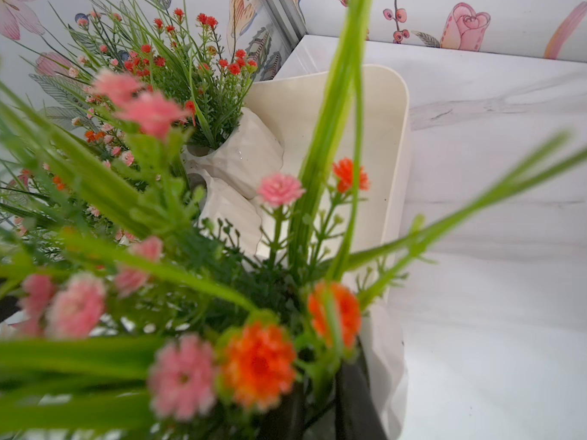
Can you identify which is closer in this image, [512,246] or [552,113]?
[512,246]

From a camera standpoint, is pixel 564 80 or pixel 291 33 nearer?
pixel 564 80

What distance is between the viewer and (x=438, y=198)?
0.818 ft

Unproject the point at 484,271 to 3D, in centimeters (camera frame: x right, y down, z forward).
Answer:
(14.7, 3.6, 21.2)

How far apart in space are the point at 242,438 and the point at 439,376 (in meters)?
0.188

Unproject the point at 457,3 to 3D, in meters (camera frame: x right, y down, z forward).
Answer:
(0.173, -0.211, 0.281)

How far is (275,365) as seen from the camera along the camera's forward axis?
0.221 ft

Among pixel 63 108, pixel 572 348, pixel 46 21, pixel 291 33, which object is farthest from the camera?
pixel 291 33

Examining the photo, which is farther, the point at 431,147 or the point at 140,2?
the point at 140,2

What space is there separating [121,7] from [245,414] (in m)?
0.413

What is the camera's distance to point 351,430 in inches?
2.41

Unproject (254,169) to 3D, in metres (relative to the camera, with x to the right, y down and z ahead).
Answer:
(-0.040, -0.050, 0.304)

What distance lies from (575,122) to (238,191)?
30.5cm

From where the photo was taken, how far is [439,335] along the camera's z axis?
0.211 m

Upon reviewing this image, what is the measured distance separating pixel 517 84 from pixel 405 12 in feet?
0.516

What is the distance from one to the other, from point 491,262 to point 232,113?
24.9 centimetres

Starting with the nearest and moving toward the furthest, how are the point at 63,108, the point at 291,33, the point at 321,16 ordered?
the point at 63,108 < the point at 321,16 < the point at 291,33

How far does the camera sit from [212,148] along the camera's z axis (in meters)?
0.280

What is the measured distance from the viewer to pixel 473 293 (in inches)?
8.27

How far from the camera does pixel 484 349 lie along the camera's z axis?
195 mm

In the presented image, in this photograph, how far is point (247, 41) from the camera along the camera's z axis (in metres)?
0.436

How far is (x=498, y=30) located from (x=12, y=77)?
493 millimetres

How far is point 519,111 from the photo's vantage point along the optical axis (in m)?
0.242
